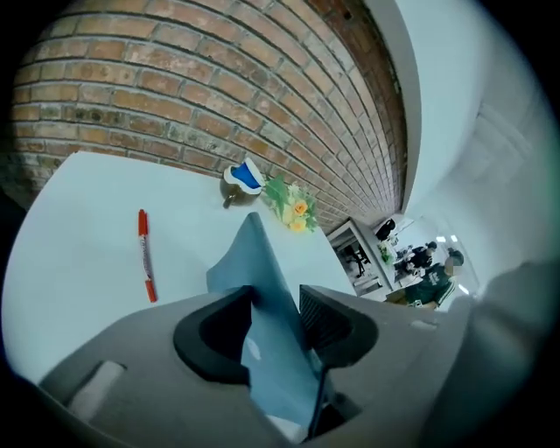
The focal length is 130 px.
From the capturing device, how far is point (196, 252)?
0.629 ft

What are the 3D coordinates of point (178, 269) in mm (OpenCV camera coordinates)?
(-141, 68, 159)

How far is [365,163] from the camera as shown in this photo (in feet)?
2.163

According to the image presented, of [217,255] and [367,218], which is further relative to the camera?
[367,218]

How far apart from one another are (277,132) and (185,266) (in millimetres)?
448

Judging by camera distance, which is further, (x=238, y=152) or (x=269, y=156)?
(x=269, y=156)

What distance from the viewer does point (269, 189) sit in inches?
12.60

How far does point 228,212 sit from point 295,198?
0.179m

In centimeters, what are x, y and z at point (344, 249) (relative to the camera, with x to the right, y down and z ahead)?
(145.7, 61.2, 266.2)

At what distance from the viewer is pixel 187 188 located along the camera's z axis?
25.2 cm

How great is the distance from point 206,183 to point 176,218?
13.1 centimetres

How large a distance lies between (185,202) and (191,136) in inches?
8.95

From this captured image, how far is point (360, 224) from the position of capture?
1.413 metres

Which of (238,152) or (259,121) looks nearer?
(259,121)

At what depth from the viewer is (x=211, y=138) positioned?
1.089ft

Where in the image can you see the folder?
[263,262]

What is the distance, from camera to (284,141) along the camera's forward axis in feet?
1.392

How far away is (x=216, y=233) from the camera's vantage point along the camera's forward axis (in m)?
0.238
